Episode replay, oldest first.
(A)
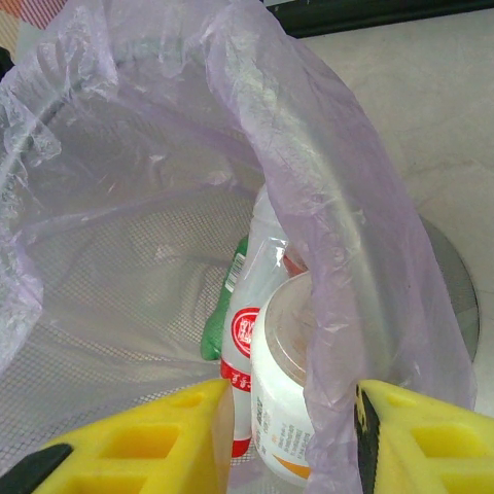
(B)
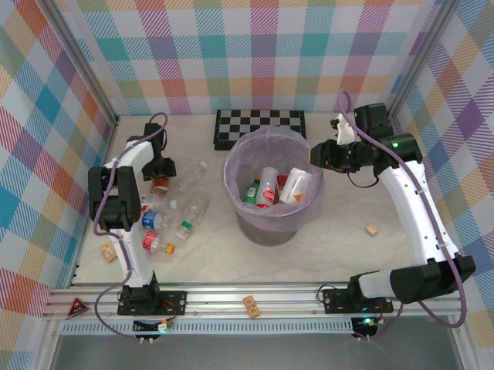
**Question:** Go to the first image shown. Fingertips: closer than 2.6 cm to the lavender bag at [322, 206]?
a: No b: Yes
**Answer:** a

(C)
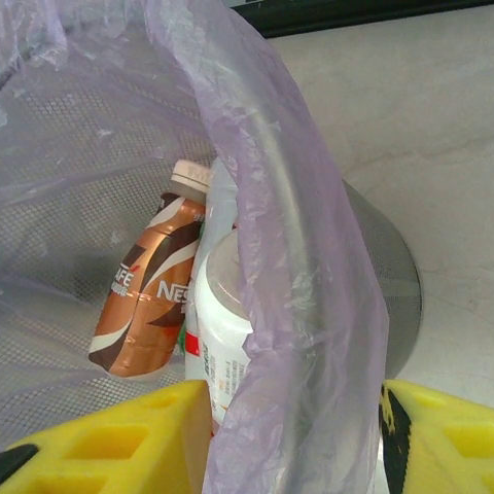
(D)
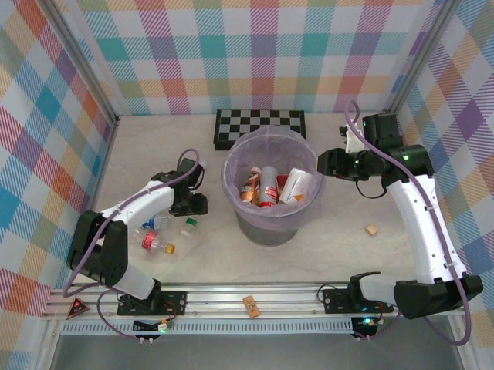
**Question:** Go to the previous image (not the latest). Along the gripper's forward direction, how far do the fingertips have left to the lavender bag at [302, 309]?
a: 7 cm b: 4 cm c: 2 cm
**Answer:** c

